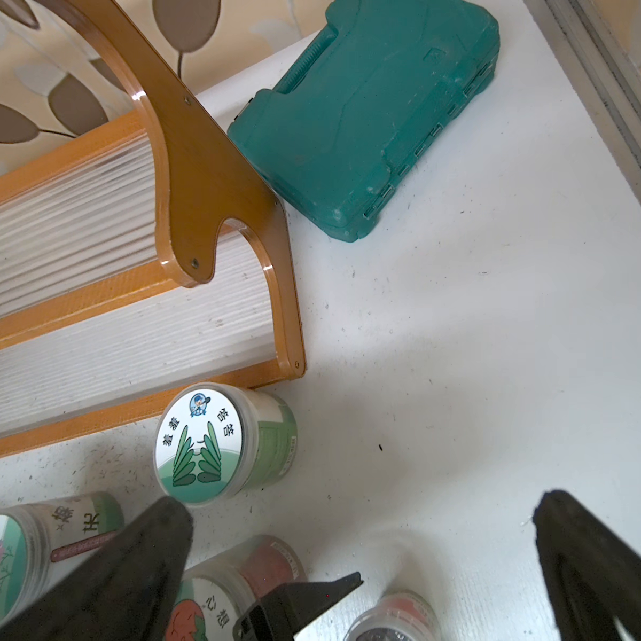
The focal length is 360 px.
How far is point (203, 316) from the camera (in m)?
0.408
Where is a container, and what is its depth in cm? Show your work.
Location: (227, 430)
Edge pixels: (156, 439), (294, 454)
Span in pixels = √((294 − 156)² + (454 − 439)²) = 139 px
Physical span ≈ 11.2 cm
Depth = focal length × physical span ÷ span in pixels = 360 × 11.2 ÷ 139 = 29.0 cm
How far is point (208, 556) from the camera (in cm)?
33.5
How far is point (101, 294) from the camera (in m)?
0.235
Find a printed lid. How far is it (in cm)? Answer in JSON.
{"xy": [198, 446], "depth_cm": 26.9}
